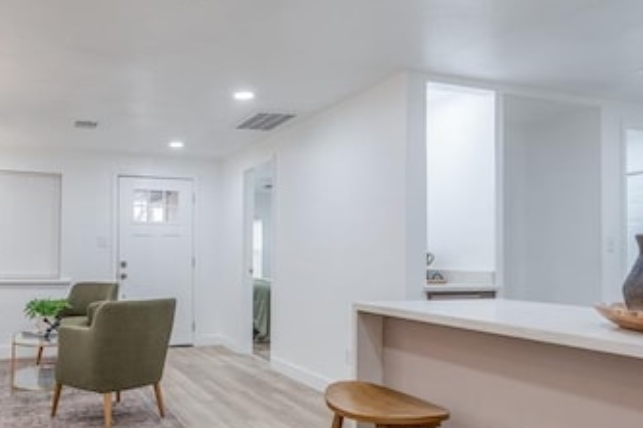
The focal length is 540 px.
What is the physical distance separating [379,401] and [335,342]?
263 cm

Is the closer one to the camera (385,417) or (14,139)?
(385,417)

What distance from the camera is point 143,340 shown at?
3225 mm

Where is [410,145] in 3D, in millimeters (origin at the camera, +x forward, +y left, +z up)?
(3683, -545, 436)

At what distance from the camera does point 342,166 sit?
438 centimetres

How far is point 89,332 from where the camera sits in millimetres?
3055

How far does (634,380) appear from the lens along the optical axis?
4.55 feet

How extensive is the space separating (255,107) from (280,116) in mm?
390

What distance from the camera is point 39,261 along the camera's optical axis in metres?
5.60

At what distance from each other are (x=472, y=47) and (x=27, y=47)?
2598 mm

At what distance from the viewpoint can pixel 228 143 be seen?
579 centimetres

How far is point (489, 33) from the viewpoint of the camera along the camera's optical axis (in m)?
3.21

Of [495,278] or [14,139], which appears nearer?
[495,278]

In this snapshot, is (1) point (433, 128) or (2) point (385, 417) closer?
(2) point (385, 417)

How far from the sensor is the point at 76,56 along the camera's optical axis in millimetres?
3151

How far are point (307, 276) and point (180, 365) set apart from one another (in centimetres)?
165

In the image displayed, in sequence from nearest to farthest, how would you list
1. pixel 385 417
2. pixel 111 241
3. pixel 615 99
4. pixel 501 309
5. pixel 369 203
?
1. pixel 385 417
2. pixel 501 309
3. pixel 369 203
4. pixel 615 99
5. pixel 111 241

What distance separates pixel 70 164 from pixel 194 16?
376cm

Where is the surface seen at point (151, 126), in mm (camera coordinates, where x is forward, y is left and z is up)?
(4883, 1612, 819)

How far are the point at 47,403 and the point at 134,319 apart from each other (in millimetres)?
1180

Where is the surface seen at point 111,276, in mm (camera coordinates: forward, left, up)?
(5861, 2456, -729)

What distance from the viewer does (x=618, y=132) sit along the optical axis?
15.8 ft

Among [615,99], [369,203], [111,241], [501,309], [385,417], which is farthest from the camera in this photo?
[111,241]
